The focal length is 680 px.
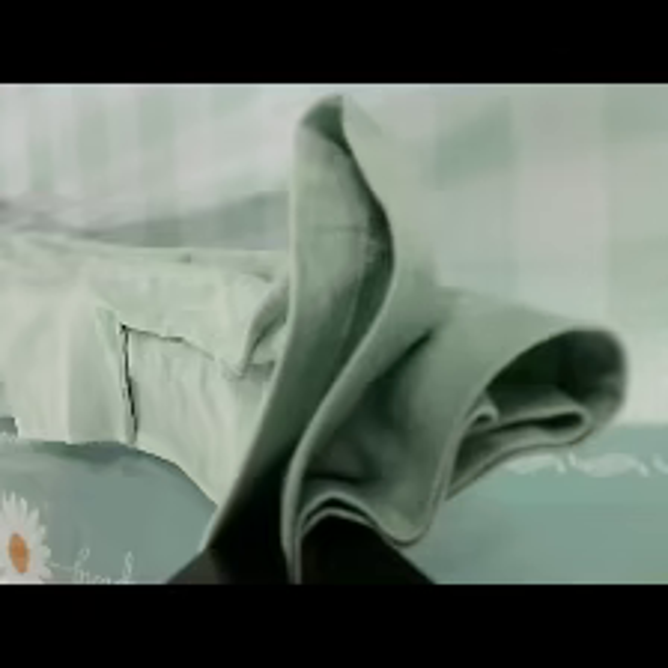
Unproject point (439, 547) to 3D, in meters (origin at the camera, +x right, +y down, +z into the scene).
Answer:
(0.079, 0.093, 0.360)

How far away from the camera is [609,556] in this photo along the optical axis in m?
0.30

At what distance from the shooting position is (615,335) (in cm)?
29.7

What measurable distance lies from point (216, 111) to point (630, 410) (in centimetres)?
30.5

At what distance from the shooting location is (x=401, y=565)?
13.9 cm

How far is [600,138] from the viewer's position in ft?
0.96

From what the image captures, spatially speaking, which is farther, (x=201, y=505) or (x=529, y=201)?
(x=201, y=505)

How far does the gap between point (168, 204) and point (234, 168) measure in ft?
0.22

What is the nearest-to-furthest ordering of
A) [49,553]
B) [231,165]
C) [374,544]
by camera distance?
1. [374,544]
2. [231,165]
3. [49,553]

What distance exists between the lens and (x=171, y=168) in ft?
1.55

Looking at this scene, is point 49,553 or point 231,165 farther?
point 49,553

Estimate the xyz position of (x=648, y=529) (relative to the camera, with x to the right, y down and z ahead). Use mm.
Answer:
(153, 68, 293)

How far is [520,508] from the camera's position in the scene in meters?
0.33

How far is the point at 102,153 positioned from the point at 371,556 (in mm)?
460

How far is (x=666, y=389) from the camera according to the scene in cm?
28.7

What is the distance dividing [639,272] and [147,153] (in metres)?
0.34

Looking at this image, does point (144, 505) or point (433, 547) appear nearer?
point (433, 547)

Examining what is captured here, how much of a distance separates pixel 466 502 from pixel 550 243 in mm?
134

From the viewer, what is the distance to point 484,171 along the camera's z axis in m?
0.33

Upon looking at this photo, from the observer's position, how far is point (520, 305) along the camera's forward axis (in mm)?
323

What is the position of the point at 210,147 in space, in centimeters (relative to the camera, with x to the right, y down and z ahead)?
(-5.2, -14.6, 44.7)

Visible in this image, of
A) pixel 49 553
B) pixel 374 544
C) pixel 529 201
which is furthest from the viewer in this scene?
pixel 49 553

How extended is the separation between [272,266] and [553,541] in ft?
0.71
